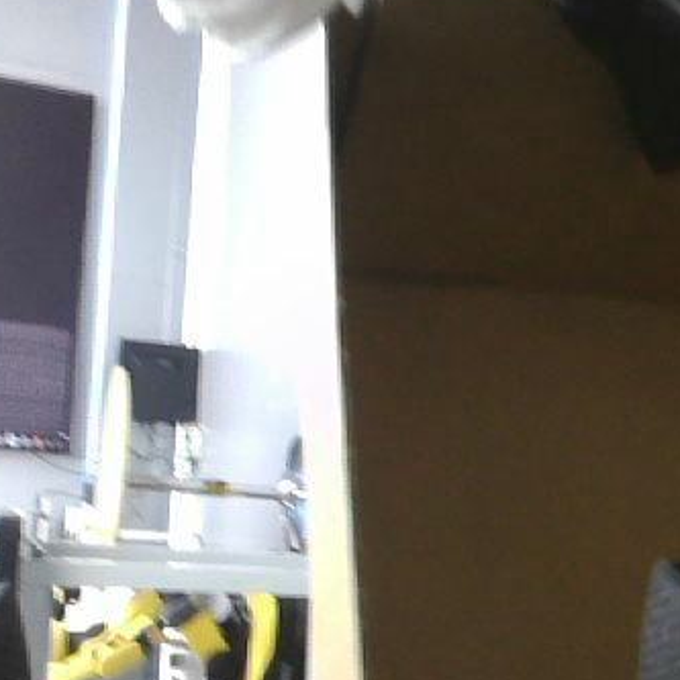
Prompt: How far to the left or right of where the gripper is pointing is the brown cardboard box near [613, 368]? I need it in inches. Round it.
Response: right by 3 inches

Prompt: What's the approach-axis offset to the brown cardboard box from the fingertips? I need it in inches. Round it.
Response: 7 inches

